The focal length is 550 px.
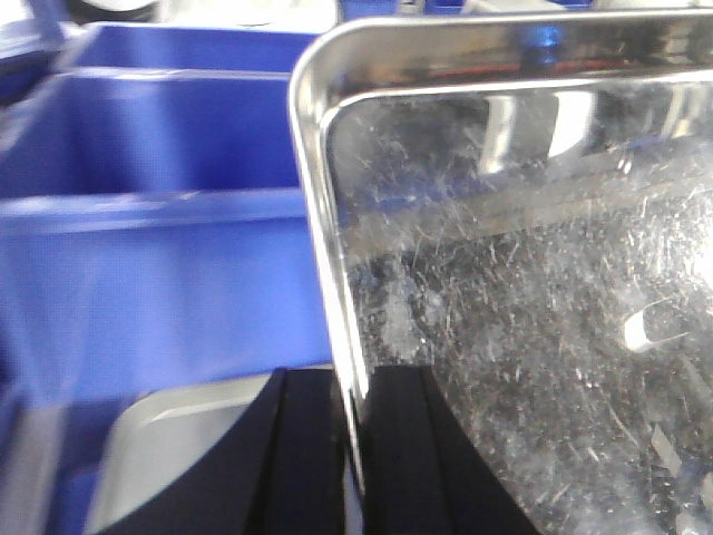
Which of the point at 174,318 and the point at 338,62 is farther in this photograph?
the point at 174,318

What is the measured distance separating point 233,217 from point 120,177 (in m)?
0.36

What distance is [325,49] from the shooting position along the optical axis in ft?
0.54

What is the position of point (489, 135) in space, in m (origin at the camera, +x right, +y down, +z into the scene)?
(0.049, -0.035, 0.182)

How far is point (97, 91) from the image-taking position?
1.937 ft

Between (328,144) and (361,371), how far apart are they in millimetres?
73

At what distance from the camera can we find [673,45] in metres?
0.20

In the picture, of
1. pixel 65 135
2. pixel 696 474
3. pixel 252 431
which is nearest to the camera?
pixel 252 431

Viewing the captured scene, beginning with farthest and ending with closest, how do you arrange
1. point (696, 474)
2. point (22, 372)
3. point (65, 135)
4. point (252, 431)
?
point (65, 135) > point (22, 372) > point (696, 474) > point (252, 431)

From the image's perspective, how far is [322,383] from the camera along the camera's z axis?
10.4 centimetres

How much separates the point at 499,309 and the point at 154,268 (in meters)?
0.27

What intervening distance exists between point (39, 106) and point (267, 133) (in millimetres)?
249

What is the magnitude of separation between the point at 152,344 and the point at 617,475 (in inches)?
12.72

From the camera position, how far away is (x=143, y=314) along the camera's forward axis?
1.245 ft

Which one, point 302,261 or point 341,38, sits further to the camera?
point 302,261

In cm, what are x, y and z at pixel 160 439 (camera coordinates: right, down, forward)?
(-13.8, 15.2, 42.6)

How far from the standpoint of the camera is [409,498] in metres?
0.07

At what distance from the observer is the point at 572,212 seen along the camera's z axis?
0.583ft

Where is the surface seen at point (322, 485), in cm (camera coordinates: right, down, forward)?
(-0.3, 3.5, 8.0)

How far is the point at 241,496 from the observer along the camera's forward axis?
0.232 ft

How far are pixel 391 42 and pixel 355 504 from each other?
0.434 ft

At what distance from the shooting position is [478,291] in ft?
0.51

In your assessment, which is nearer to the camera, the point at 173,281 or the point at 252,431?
the point at 252,431
